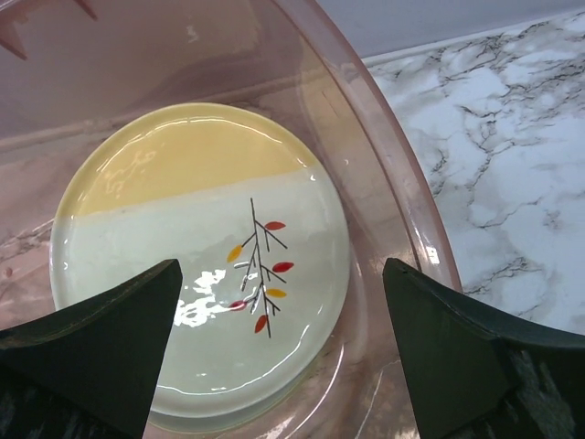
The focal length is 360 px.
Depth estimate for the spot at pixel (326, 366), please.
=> 28.2 cm.
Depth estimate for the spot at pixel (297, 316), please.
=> 23.2 cm.
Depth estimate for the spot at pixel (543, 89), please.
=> 28.7 cm.
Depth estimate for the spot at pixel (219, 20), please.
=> 19.1 cm.
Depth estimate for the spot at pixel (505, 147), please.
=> 28.6 cm.
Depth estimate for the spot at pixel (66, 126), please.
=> 33.2 cm.
